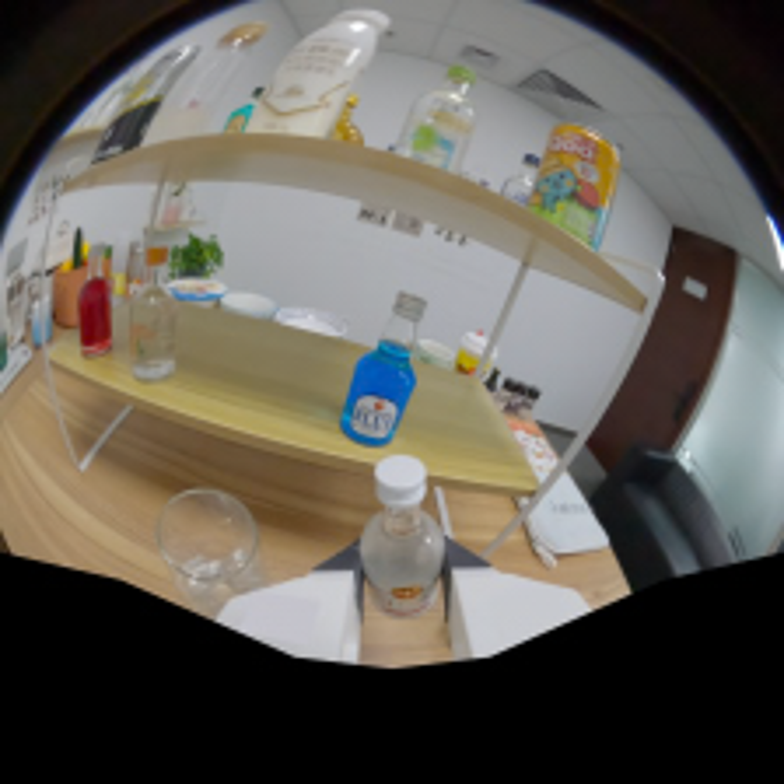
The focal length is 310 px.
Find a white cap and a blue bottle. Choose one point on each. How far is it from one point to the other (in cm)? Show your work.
White cap: at (400, 481), depth ≈ 9.3 cm
Blue bottle: at (383, 386), depth ≈ 18.2 cm
Offset in the image plane ≈ 3.3 cm
Depth offset = 18.2 − 9.3 = 8.9 cm
Distance = √(offset in the image plane² + depth offset²) = √(3.3² + 8.9²) = 9.5 cm
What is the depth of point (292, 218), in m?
1.625
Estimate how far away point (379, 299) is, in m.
1.940
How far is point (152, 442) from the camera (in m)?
0.301
